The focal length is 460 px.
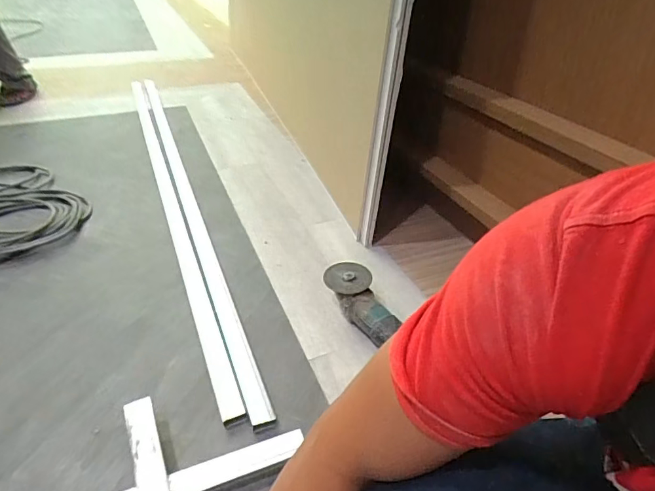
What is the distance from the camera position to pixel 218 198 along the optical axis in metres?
1.44

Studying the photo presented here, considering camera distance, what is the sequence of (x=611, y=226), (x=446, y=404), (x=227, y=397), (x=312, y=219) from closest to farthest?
(x=611, y=226) → (x=446, y=404) → (x=227, y=397) → (x=312, y=219)

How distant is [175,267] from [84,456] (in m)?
0.50

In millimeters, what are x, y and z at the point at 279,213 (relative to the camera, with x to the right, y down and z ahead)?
(-143, -96, 1384)

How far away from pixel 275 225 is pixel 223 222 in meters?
0.14

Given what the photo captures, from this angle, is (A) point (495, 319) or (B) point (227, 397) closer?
(A) point (495, 319)

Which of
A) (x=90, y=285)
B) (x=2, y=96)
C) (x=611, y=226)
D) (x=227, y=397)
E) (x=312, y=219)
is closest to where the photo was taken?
(x=611, y=226)

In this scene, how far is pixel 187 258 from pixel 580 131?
90.6 centimetres

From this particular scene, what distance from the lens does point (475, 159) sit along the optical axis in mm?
1311

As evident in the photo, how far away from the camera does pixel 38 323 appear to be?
3.302 ft

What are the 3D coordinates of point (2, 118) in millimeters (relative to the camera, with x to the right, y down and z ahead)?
(-1549, -606, 2275)

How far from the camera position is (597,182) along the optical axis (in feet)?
0.77

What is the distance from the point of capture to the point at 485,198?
1.18 m

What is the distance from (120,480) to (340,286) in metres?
0.49

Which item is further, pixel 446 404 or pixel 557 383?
pixel 446 404

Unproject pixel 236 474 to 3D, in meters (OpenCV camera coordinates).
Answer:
(-0.130, 0.330, 0.666)

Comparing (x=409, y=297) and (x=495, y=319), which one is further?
(x=409, y=297)

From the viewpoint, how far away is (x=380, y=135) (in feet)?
3.70

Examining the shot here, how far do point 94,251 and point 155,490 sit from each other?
0.78 metres

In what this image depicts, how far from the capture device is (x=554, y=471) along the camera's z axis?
312 millimetres

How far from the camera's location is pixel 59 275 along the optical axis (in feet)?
3.78

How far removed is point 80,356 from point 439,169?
3.222ft

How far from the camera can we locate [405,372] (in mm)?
300
